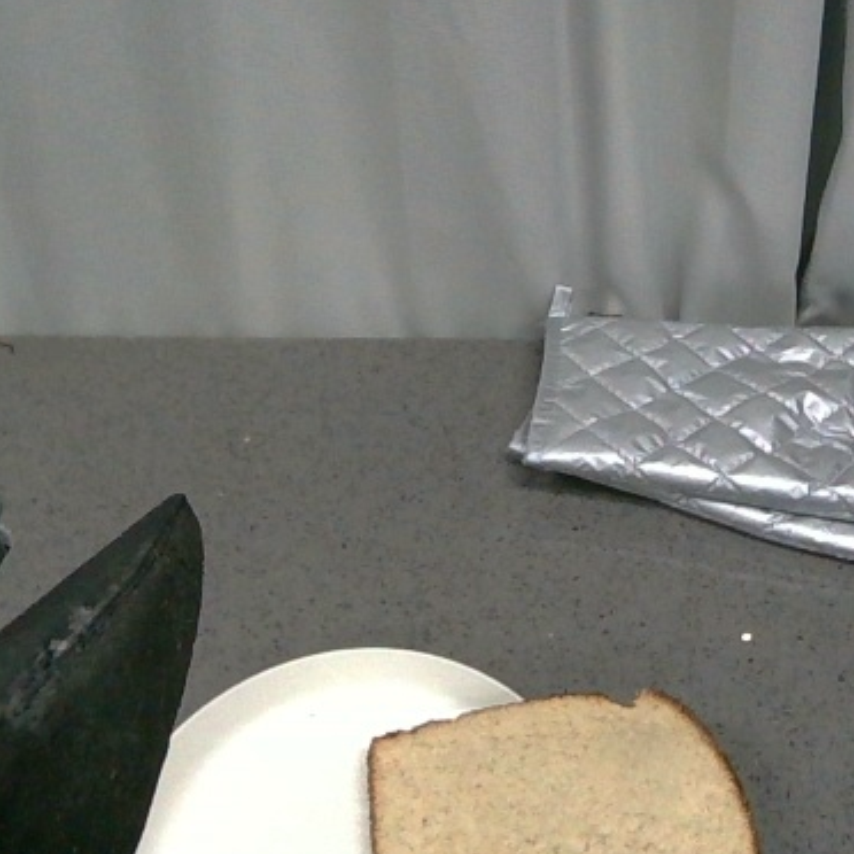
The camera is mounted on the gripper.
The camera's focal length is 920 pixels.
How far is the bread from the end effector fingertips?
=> 27.0 cm
